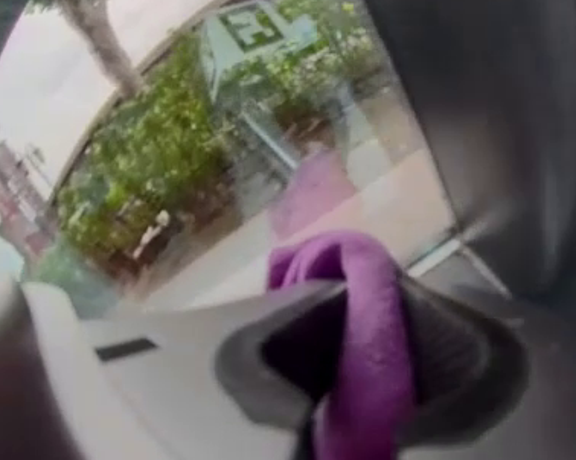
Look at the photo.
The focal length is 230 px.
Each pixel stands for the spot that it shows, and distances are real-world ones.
1. How far apart, point to point, are the point at (371, 366) and the point at (375, 279)?
Straight line: 3.4 cm.
2. Does this frame include the purple cloth?
yes
3. How much greater is the camera distance to the point at (389, 264) than to the point at (229, 343)?
By about 3.4 cm.
